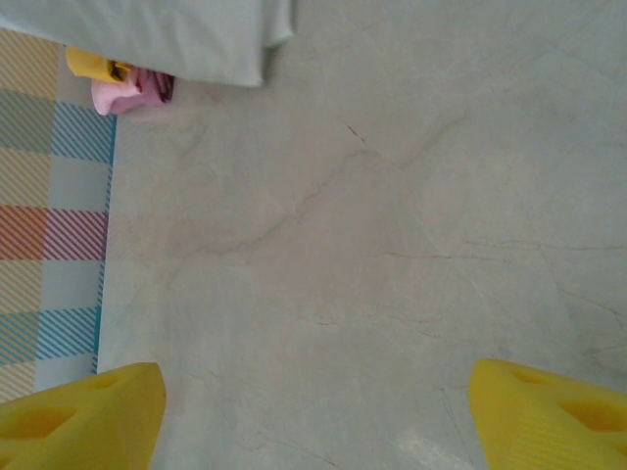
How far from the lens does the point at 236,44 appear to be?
0.281 metres

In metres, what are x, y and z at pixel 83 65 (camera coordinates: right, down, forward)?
(-0.267, -0.203, 0.452)

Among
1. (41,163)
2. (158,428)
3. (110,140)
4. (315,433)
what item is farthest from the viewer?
(110,140)

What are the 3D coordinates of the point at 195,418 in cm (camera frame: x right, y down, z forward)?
(-10.5, 16.8, 35.3)

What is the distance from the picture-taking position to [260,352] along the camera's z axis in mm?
280

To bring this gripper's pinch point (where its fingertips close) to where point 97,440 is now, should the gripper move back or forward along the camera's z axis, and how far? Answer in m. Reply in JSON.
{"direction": "back", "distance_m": 0.026}

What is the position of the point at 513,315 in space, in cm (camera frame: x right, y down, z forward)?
(8.1, 3.1, 15.1)

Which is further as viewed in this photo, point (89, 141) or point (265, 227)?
point (89, 141)

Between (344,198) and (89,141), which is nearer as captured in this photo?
(344,198)

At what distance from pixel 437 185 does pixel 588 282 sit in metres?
0.071

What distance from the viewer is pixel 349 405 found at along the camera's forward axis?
21.3 centimetres

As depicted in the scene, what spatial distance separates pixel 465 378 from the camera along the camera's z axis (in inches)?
6.48

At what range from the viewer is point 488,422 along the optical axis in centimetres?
8.4

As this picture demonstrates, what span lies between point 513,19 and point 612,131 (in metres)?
0.062

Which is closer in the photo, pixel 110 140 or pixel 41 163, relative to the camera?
pixel 41 163

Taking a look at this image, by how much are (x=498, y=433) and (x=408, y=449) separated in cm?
12.1

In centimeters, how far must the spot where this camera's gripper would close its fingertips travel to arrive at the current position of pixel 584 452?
5.4

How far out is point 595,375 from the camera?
0.429 ft

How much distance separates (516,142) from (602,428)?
0.115m

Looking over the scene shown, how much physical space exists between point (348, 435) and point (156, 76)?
15.49 inches

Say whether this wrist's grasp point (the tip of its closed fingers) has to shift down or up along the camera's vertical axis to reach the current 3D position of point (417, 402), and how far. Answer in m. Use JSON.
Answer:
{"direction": "down", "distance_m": 0.044}

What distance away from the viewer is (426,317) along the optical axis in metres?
0.180

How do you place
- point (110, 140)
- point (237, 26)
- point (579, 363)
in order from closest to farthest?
1. point (579, 363)
2. point (237, 26)
3. point (110, 140)

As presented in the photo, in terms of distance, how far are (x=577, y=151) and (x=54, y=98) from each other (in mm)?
719

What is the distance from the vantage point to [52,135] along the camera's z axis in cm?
61.7

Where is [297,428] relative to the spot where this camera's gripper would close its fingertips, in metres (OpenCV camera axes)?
(-0.009, 0.088, 0.153)

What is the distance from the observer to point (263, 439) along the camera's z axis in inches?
10.75
